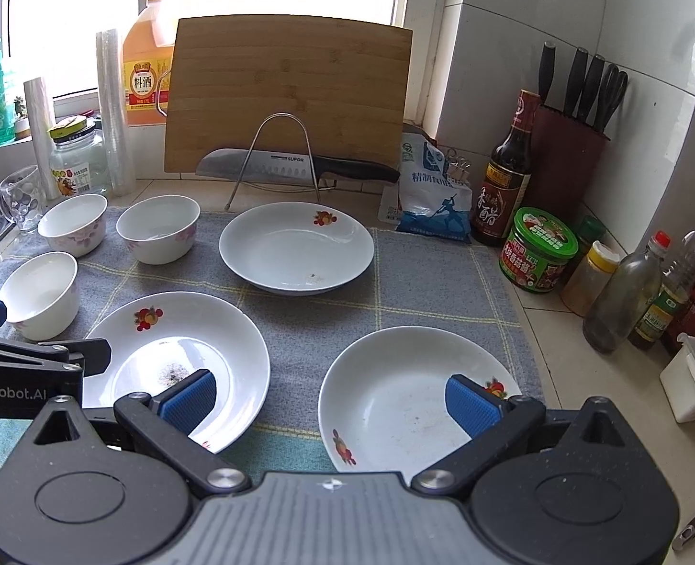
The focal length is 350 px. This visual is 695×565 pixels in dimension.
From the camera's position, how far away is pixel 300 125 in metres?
0.449

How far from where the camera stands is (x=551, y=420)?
79 millimetres

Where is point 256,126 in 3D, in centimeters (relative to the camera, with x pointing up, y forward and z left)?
(22.7, 47.0, 12.9)

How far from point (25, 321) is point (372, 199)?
1.723 feet

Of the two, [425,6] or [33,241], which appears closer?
[33,241]

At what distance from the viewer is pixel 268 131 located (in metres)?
0.473

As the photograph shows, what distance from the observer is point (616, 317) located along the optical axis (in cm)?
35.1

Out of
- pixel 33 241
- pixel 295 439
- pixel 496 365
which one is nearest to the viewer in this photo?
pixel 295 439

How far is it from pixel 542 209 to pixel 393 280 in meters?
0.276

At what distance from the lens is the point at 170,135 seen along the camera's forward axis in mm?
459

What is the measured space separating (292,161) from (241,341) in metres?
0.289

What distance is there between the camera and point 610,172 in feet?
1.362

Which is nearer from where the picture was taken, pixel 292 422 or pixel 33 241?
pixel 292 422

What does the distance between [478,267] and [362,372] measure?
263 mm

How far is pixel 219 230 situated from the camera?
0.465 metres

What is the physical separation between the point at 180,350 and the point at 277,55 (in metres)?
0.416

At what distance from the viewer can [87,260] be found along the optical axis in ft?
1.245

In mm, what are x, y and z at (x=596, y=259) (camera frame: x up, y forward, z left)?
(33, 393, -333)

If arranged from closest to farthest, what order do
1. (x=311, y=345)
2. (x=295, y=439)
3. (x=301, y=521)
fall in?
1. (x=301, y=521)
2. (x=295, y=439)
3. (x=311, y=345)

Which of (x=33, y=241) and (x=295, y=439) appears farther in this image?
(x=33, y=241)

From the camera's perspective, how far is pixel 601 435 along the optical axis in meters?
0.068

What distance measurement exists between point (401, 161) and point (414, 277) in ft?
0.621

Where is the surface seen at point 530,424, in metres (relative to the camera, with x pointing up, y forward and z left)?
(-0.034, 0.073, -0.045)
